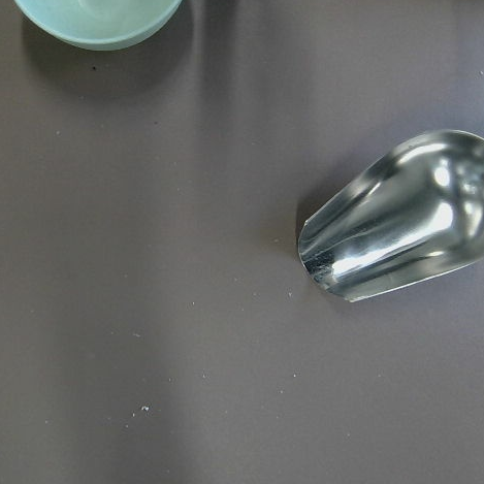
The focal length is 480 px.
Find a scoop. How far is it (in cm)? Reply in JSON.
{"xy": [423, 213], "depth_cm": 34.1}
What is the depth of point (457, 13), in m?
0.366
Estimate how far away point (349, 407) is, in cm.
36.6
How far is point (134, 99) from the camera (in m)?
0.376
